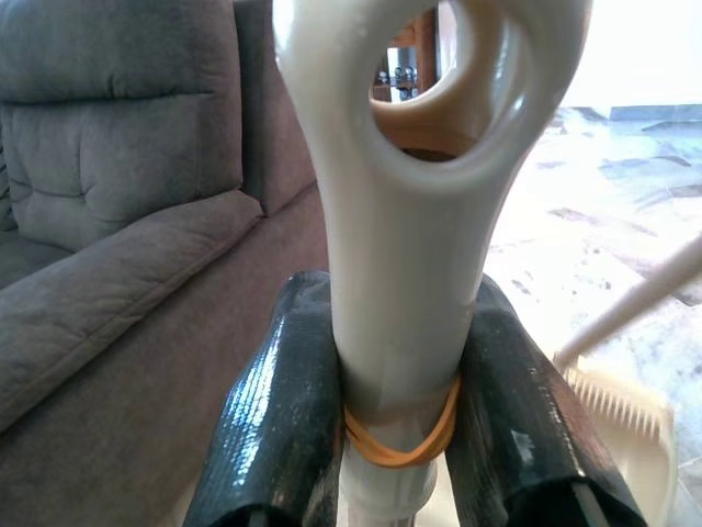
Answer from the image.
**Question:** the point at (66, 323) vs the point at (538, 85), which is further away
[A] the point at (66, 323)
[B] the point at (538, 85)
**Answer:** [A]

**Question:** If I drew a straight line from the point at (91, 448) to the point at (538, 85), how long would it be?
[A] 43.6 cm
[B] 26.2 cm
[C] 72.5 cm
**Answer:** [C]

**Question:** Find out if the point at (40, 405) is farther than 25 cm from the camera
[A] Yes
[B] No
**Answer:** [A]

